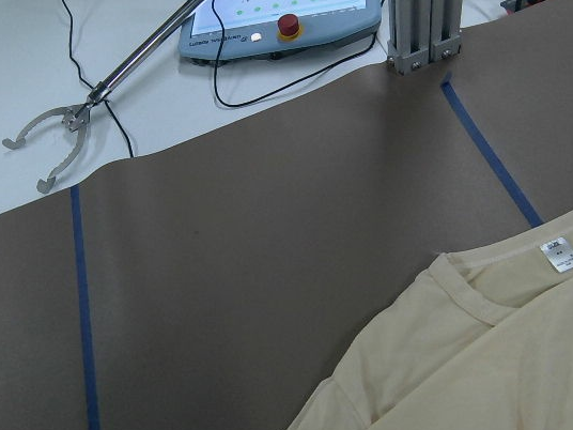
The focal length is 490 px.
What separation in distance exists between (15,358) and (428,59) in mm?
487

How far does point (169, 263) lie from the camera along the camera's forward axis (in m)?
0.463

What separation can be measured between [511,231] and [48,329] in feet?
1.374

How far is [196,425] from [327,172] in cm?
25.0

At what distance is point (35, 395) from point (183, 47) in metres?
0.515

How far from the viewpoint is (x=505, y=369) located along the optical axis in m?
0.353

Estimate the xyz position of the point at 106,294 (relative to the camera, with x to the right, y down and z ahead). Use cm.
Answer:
(-16.9, 7.5, 46.0)

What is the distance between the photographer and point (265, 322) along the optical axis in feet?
1.353

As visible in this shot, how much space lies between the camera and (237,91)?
2.291 ft

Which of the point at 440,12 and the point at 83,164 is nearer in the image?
the point at 440,12

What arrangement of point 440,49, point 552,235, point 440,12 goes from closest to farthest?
point 552,235 → point 440,12 → point 440,49

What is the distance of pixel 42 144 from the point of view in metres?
0.726

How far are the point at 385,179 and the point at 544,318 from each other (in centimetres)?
17.5

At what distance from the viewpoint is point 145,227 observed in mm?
490

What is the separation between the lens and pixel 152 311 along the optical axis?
17.37 inches

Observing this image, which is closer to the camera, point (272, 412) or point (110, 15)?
point (272, 412)

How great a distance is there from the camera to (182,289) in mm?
446

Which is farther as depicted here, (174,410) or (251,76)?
(251,76)

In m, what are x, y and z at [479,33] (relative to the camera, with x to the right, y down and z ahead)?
(0.200, -0.188, 0.519)

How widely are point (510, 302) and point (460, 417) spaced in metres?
0.096

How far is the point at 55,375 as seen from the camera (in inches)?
16.94

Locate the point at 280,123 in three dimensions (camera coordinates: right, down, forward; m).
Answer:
(-0.006, -0.095, 0.519)

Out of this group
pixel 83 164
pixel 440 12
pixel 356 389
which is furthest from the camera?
pixel 83 164
